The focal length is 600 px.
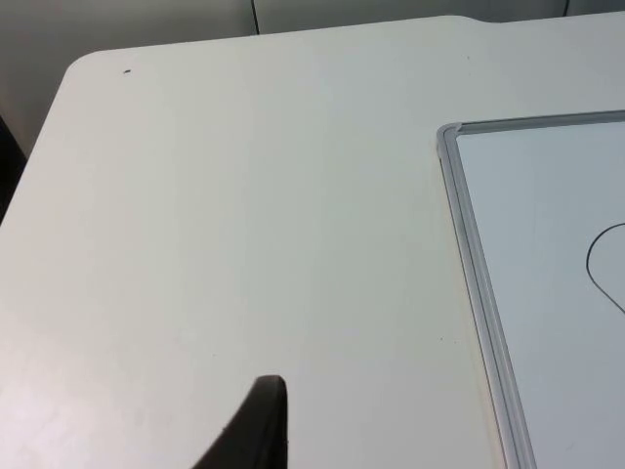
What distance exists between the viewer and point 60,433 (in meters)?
0.422

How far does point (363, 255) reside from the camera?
501 millimetres

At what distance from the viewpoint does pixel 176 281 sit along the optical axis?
1.651 feet

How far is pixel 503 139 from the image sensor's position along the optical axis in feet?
1.876

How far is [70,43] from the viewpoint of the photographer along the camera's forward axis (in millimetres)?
828

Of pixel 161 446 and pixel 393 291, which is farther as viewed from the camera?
pixel 393 291

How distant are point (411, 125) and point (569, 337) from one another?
0.898ft

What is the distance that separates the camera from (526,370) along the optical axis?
16.25 inches

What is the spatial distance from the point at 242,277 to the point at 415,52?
36.5 centimetres

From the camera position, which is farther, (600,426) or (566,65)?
(566,65)

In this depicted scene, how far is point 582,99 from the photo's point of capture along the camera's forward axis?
0.608 m

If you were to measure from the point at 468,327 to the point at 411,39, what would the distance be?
16.07 inches

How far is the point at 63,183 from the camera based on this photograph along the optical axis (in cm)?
60.2

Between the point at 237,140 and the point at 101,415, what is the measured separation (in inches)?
12.12

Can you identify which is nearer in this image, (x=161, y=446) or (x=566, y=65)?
(x=161, y=446)

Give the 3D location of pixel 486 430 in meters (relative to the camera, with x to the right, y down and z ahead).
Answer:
(0.111, 0.121, 0.392)

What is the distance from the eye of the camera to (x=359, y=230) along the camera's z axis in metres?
0.521

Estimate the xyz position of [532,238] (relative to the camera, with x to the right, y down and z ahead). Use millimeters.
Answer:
(176, -5, 487)

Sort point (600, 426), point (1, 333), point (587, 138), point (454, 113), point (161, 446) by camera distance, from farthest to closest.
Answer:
1. point (454, 113)
2. point (587, 138)
3. point (1, 333)
4. point (161, 446)
5. point (600, 426)

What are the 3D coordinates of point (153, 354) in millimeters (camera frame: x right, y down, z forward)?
(-123, 83, 458)

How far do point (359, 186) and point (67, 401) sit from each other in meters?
0.302

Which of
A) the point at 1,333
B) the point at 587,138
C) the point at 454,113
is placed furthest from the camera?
the point at 454,113

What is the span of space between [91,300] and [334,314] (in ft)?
0.667
